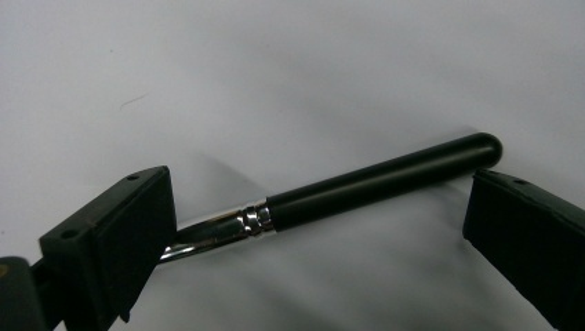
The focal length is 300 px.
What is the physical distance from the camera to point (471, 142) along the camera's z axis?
0.301ft

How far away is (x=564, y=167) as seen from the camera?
98 millimetres

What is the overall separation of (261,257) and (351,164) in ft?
0.149

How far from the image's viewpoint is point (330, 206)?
9.3 cm

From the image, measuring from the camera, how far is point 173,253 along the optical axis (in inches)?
3.43

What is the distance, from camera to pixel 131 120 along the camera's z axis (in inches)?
4.51

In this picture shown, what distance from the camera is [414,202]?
102 mm

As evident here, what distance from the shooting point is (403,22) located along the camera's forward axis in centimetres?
10.7

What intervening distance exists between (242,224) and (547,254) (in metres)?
0.077

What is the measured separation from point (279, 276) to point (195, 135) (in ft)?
0.195

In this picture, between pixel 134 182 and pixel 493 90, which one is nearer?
pixel 134 182

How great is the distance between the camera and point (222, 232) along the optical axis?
9.6cm

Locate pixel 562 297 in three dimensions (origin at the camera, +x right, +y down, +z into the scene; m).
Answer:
(0.056, 0.027, 0.061)

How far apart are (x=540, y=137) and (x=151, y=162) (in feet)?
0.449

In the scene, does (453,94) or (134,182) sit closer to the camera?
(134,182)

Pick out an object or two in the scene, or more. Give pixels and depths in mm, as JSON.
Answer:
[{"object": "black brush", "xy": [373, 181], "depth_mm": 92}]

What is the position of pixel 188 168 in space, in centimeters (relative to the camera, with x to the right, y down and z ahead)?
(-3.8, 0.1, 11.1)
